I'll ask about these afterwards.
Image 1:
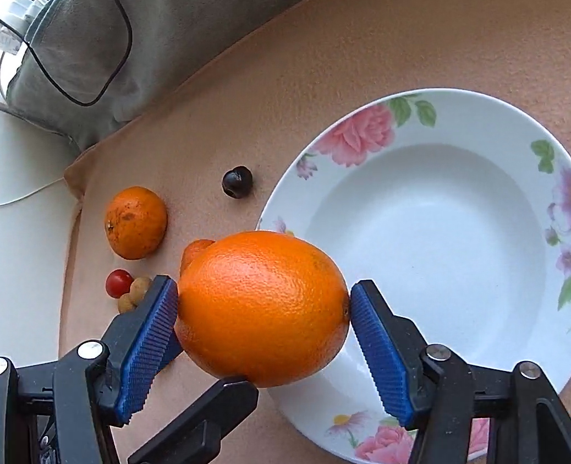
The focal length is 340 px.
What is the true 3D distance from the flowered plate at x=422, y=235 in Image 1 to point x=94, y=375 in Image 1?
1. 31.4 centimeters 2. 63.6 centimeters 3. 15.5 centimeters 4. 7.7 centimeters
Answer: 3.
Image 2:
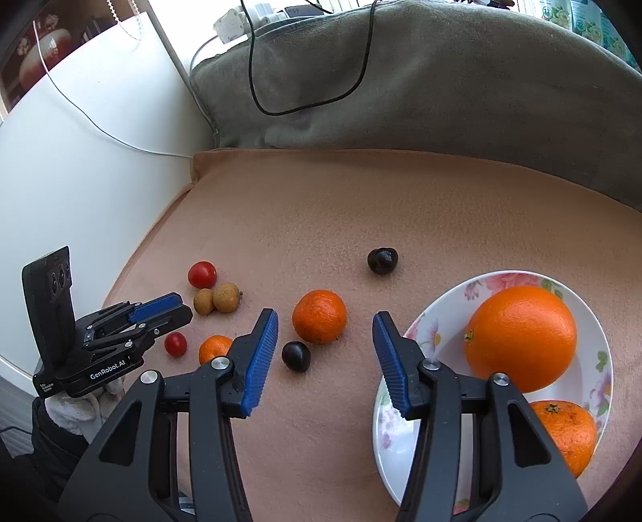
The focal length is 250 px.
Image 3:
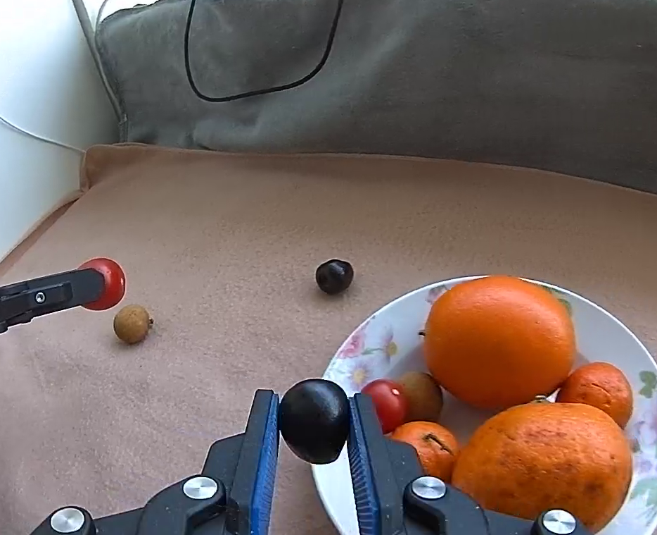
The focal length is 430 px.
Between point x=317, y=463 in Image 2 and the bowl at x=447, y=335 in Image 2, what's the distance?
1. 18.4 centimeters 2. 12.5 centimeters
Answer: 2.
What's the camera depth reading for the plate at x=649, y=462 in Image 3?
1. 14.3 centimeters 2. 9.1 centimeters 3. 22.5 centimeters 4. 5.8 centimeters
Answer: 1.
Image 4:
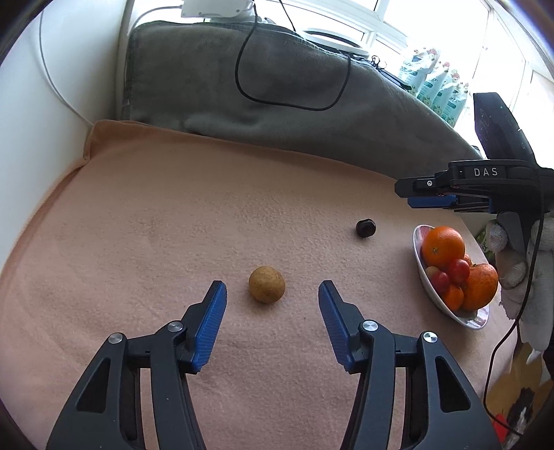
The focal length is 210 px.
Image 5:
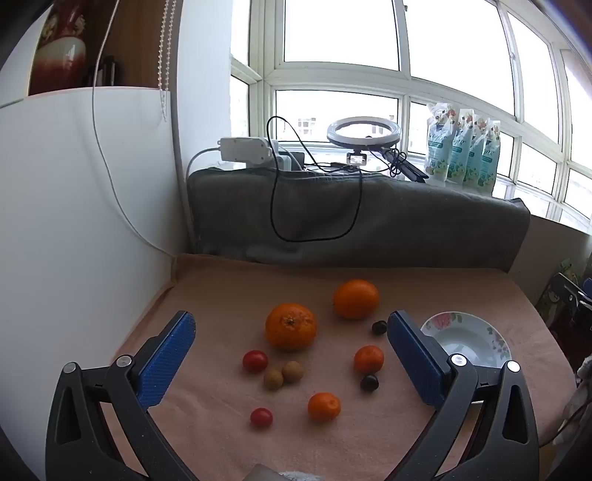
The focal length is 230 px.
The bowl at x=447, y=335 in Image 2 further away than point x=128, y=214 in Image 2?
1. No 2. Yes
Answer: 1.
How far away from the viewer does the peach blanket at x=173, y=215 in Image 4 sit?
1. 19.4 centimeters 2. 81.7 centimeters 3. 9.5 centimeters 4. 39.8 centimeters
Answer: 1.
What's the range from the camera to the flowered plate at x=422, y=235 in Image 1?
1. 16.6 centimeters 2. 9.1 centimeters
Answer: 1.
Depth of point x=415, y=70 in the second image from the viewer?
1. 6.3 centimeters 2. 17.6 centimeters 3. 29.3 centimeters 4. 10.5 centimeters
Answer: 2.
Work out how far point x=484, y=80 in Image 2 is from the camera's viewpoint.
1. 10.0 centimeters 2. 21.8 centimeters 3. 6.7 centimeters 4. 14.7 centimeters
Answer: 4.
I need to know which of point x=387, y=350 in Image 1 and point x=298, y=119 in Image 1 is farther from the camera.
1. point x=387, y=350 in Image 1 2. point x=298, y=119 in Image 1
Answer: 2.
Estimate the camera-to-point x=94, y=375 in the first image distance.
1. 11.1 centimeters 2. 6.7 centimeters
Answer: 2.
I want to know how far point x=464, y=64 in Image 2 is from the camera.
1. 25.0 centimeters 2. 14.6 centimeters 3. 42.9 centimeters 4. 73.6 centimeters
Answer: 2.
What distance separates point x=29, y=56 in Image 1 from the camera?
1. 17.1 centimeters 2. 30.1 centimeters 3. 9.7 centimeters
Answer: 2.
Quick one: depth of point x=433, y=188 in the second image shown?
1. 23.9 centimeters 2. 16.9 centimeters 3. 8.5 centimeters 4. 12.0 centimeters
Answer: 1.
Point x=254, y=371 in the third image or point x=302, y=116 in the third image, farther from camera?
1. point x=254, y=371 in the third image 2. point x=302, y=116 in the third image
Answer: 2.
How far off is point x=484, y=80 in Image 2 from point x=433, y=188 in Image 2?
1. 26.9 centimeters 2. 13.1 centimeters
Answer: 2.
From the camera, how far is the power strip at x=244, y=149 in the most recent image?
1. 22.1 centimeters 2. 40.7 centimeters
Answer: 2.
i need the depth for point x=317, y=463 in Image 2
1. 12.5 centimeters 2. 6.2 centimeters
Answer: 1.
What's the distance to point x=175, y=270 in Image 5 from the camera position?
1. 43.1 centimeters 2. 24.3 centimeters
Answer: 1.
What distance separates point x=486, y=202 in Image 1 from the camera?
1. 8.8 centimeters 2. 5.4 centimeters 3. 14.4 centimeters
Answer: 3.
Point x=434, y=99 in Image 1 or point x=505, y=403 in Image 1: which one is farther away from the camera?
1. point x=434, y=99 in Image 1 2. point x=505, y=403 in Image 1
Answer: 1.
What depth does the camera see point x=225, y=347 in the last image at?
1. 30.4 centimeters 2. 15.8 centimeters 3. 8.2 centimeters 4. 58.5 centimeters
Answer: 1.
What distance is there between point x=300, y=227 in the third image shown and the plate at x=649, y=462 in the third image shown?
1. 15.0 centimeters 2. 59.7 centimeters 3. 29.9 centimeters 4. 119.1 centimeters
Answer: 3.
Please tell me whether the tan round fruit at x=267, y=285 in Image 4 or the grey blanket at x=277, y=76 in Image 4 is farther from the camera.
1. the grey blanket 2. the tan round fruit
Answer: 1.
